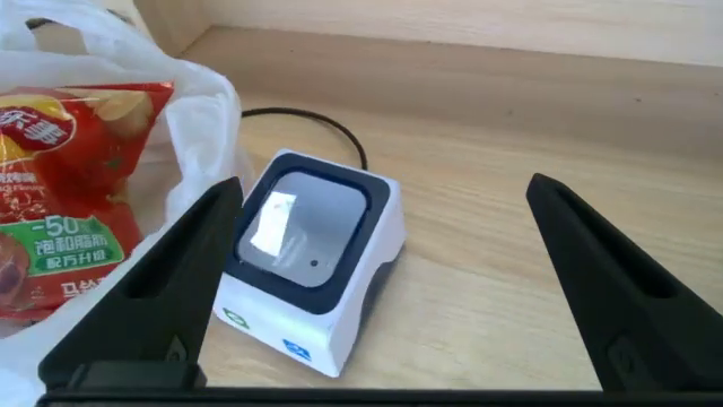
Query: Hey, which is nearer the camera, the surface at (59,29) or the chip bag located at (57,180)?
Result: the chip bag located at (57,180)
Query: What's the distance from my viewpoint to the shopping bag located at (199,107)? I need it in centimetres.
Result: approximately 24.3 cm
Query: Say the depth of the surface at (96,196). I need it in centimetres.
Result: approximately 27.5 cm
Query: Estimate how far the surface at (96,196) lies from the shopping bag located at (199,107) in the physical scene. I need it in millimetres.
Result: approximately 113 mm
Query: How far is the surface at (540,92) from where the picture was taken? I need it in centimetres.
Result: approximately 37.0 cm
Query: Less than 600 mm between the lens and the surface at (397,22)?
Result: yes
